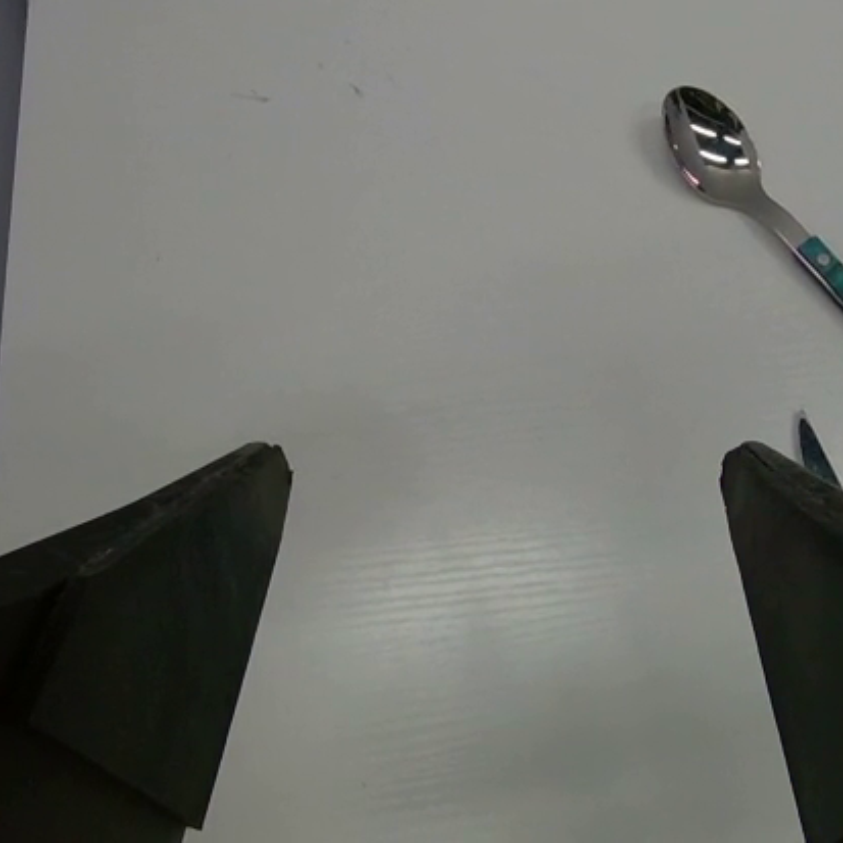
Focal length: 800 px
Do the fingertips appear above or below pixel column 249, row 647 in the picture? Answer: above
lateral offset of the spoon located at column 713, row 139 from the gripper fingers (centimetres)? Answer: 9.2 cm right
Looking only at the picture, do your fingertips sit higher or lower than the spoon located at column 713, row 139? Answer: lower
